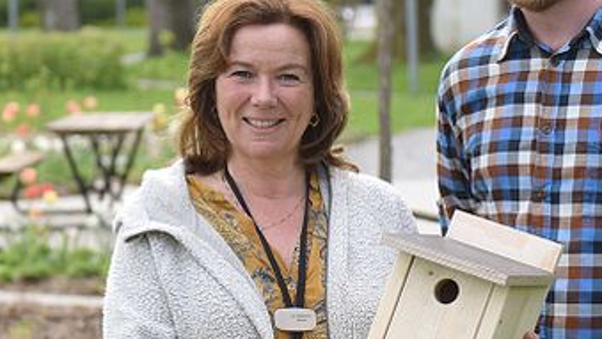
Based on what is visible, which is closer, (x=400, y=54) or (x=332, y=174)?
(x=332, y=174)

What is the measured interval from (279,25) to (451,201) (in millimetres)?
496

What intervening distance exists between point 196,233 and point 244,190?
15 centimetres

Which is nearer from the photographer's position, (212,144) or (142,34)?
(212,144)

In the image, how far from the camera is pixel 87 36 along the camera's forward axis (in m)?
27.7

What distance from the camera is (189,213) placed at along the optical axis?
3.27 metres

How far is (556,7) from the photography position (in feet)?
10.5

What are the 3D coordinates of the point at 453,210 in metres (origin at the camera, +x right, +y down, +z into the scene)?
(0.29, 0.08, 3.47)

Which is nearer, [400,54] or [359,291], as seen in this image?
[359,291]

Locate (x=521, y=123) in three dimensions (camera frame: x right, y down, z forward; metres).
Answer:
(0.39, -0.08, 3.22)

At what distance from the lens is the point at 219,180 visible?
335cm

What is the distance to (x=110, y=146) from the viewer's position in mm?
16033

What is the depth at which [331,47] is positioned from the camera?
3326 millimetres

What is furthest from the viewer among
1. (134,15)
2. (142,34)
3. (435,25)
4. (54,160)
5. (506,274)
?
(134,15)

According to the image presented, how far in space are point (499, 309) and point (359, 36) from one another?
4960 centimetres

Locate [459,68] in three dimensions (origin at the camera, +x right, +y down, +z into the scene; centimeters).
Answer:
(29, -19, 335)

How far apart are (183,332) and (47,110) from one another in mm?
20145

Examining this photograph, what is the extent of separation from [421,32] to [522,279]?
31800mm

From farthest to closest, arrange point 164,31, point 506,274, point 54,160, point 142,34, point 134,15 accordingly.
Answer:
1. point 134,15
2. point 142,34
3. point 164,31
4. point 54,160
5. point 506,274

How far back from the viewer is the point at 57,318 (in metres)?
9.80

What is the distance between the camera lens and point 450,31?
1550 inches

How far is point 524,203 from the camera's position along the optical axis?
10.5 ft

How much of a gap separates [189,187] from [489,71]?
0.59m
